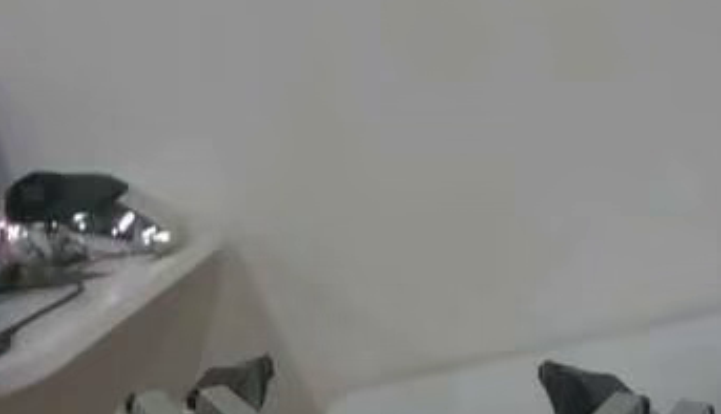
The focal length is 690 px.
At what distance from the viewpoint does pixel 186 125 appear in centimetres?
72.3

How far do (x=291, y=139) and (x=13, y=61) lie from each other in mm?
308

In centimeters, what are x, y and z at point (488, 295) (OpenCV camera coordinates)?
(13.2, 9.1, 71.0)

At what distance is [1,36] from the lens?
2.407ft

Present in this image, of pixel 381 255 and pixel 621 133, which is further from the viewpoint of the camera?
pixel 381 255

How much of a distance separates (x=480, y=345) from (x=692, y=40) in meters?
0.36

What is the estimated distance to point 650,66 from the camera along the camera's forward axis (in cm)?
64.0

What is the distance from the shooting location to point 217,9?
2.272 feet

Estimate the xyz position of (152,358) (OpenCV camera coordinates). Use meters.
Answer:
(-0.233, 0.169, 0.782)

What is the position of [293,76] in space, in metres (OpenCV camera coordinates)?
(-0.067, -0.130, 0.695)

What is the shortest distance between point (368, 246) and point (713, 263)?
343 mm

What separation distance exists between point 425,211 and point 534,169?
4.58 inches

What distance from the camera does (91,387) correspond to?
0.80 meters

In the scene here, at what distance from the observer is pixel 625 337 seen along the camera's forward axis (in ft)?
2.23

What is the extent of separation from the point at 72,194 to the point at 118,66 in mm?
142

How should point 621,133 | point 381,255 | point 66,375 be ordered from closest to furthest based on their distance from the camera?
point 621,133 → point 381,255 → point 66,375

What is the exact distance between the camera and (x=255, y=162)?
71.9cm

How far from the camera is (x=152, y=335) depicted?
777 mm

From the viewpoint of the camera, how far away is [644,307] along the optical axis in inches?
27.02

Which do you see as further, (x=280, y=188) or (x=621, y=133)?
(x=280, y=188)

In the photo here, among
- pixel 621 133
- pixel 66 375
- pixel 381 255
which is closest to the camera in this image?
pixel 621 133

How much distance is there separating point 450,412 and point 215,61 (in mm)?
414

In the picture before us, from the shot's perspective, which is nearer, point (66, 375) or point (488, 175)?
point (488, 175)
